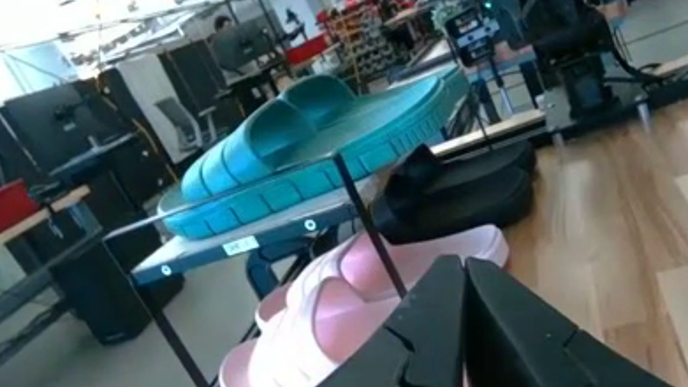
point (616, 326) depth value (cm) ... 36.1
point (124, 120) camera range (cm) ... 461.1
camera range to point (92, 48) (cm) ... 451.3
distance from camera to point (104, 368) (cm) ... 319.7
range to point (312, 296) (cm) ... 48.4
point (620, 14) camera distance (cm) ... 63.9
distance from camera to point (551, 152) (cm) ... 70.8
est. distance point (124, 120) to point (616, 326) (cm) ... 467.9
